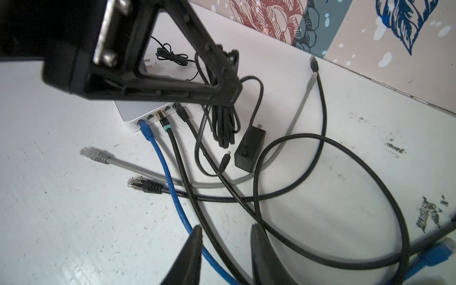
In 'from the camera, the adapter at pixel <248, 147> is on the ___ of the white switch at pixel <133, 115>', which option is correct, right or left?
right
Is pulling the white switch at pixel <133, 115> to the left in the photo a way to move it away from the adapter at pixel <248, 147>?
yes
